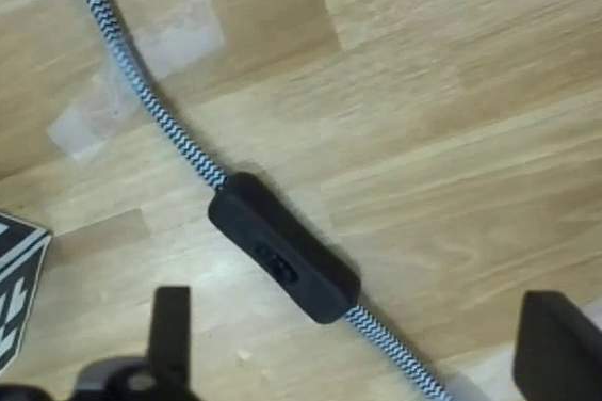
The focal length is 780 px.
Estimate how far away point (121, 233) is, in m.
0.280
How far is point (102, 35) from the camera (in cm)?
26.3
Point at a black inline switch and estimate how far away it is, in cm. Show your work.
Pixel: (320, 281)
Endpoints: (221, 187), (348, 309)
Size in the image = √((348 - 221)² + (309 - 187)²) = 176 px
Physical size ≈ 5.8 cm
Distance from the camera = focal length · physical size / size in the image = 780 · 5.8 / 176 = 25.7 cm
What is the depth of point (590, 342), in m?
0.136
